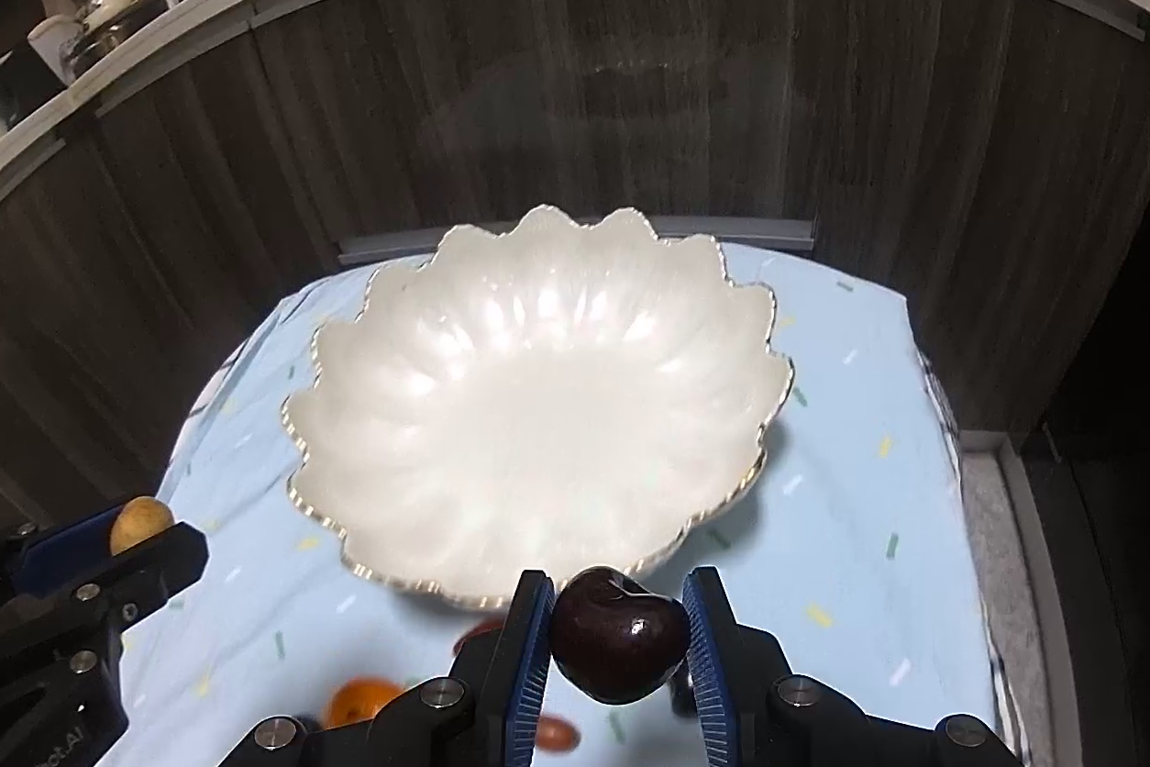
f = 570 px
Before I do anything, I need to know how wide the dark cherry at (616, 639) is.
[A] 0.052 meters
[B] 0.028 meters

[B]

Out of the white scalloped bowl at (555, 395) and the dark cherry at (616, 639), which is closer in?
[A] the white scalloped bowl
[B] the dark cherry

[B]

